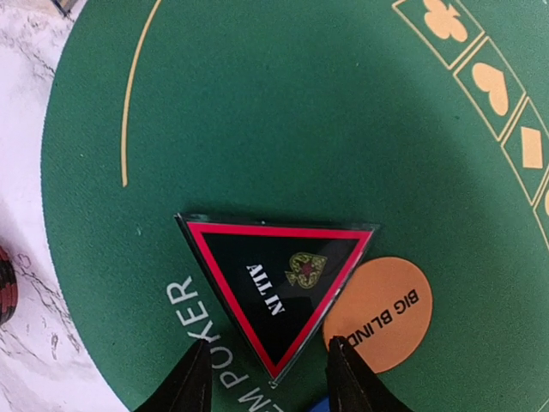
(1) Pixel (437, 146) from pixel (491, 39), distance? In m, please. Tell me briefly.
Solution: The direct distance between pixel (437, 146) and pixel (491, 39) works out to 0.097 metres.
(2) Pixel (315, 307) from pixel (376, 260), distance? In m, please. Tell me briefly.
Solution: The direct distance between pixel (315, 307) and pixel (376, 260) works out to 0.030 metres.
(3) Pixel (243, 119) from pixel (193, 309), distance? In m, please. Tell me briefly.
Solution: The direct distance between pixel (243, 119) and pixel (193, 309) works out to 0.070 metres.
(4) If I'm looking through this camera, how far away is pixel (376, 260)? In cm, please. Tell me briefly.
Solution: From the viewpoint of this photo, pixel (376, 260) is 10.5 centimetres away.
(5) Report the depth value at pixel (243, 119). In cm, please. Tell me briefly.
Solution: The estimated depth of pixel (243, 119) from the camera is 10.3 centimetres.
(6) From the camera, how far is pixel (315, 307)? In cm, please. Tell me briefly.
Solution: The camera sees pixel (315, 307) at a depth of 9.7 centimetres.
